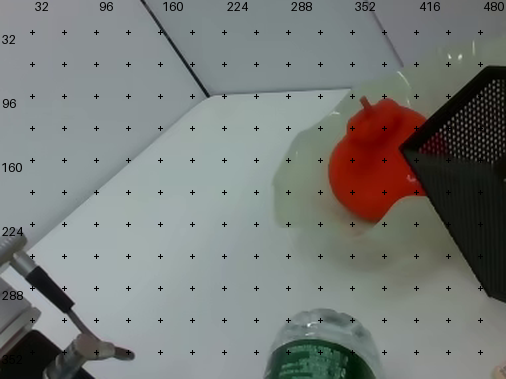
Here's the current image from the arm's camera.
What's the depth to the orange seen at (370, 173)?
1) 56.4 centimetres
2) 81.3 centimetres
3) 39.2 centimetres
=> 1
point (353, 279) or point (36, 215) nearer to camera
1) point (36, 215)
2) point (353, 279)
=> 2
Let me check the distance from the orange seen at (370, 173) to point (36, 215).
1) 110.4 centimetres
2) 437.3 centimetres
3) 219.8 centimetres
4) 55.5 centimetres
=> 4
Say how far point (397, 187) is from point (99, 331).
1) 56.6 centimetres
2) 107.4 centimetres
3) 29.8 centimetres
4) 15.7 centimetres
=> 3
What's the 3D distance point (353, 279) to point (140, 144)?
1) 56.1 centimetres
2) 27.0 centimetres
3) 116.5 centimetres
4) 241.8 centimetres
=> 1
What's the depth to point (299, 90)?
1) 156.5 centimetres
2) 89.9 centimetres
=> 2
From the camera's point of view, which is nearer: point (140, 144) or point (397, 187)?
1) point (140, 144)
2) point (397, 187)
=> 2
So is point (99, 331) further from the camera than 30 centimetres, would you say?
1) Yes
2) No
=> 1
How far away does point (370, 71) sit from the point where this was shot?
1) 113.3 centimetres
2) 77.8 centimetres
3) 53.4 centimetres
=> 2
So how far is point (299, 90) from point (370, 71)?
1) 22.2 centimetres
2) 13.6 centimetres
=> 2
